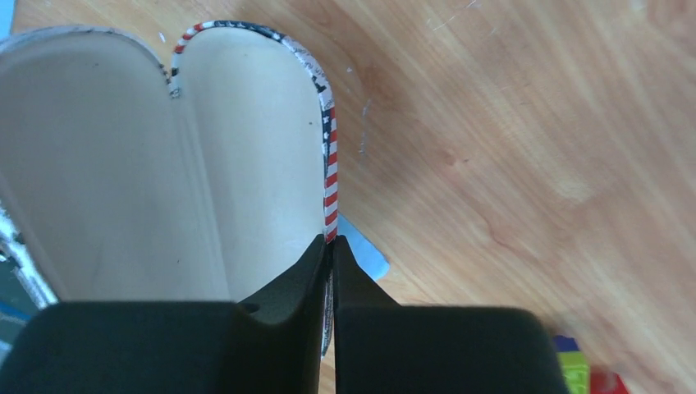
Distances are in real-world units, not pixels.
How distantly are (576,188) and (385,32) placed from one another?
0.122 meters

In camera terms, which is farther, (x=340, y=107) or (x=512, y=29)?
(x=340, y=107)

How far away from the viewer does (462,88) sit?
153mm

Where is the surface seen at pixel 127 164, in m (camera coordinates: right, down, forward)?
(-0.079, -0.011, 0.127)

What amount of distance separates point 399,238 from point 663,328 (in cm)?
18.7

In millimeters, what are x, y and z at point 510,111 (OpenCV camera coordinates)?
(74, -37, 156)

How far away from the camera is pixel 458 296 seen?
0.749 ft

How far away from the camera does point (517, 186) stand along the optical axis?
17.8 cm

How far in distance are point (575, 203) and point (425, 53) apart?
0.112m

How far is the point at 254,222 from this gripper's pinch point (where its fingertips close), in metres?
0.036

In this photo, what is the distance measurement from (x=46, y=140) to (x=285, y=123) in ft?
0.248

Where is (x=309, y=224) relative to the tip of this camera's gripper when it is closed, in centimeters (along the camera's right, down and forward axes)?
(-0.9, -0.7, 0.1)

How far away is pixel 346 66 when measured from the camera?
0.152 m

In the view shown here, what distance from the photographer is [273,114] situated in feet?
0.401

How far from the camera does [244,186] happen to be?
14.7cm

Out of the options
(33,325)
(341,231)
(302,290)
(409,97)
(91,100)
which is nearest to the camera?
(33,325)

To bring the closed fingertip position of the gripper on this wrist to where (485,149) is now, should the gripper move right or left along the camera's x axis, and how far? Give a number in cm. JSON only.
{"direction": "right", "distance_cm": 7.3}

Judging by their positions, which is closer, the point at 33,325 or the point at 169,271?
the point at 33,325

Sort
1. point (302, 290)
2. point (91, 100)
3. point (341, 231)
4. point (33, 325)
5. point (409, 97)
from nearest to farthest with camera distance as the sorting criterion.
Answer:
1. point (33, 325)
2. point (302, 290)
3. point (91, 100)
4. point (409, 97)
5. point (341, 231)

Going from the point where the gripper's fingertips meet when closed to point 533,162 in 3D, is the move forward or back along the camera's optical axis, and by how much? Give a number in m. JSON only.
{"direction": "forward", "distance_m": 0.020}

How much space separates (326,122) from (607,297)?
0.213 metres

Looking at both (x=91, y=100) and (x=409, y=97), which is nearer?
(x=91, y=100)

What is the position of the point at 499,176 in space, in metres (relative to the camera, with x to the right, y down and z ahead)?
(0.077, -0.009, 0.176)

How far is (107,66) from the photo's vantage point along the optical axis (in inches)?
4.32

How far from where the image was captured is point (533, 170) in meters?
0.172

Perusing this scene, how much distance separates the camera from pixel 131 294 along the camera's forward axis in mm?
144

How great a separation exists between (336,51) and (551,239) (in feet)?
0.502
